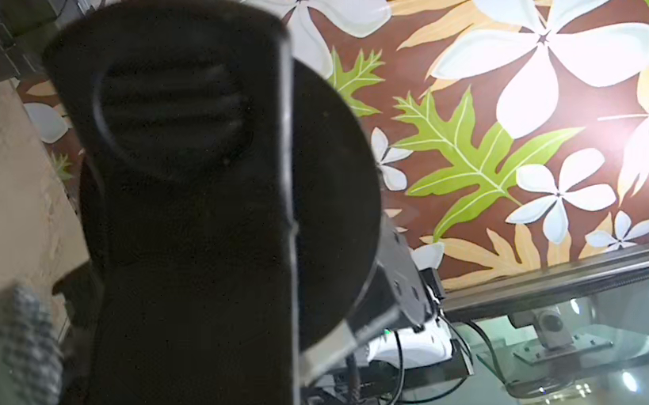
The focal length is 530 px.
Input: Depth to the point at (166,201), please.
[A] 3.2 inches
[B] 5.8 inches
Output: [A] 3.2 inches
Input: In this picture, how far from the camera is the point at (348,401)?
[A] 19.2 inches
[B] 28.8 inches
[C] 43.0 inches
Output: [A] 19.2 inches
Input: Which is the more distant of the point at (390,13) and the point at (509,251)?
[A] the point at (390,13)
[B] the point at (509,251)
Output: [B] the point at (509,251)
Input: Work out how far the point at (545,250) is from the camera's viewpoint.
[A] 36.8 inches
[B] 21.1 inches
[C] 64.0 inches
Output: [A] 36.8 inches
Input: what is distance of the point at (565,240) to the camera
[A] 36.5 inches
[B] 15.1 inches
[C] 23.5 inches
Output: [A] 36.5 inches
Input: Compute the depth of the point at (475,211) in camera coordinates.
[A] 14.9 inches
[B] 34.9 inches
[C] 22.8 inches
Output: [B] 34.9 inches
